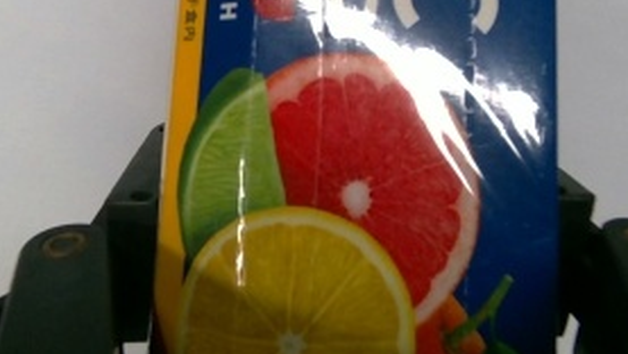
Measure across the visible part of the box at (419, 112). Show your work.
Real size ≈ 5.7 cm
Opposite edges: (171, 112), (554, 112)
Size in the image = 554 - 171 = 383 px
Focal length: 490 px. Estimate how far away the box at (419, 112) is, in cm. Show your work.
Depth = focal length · real size / size in the image = 490 · 5.7 / 383 = 7.3 cm
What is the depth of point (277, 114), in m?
0.072
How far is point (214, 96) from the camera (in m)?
0.073
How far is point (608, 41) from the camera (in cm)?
20.4
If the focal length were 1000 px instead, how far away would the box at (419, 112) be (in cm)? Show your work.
Depth = focal length · real size / size in the image = 1000 · 5.7 / 383 = 14.9 cm
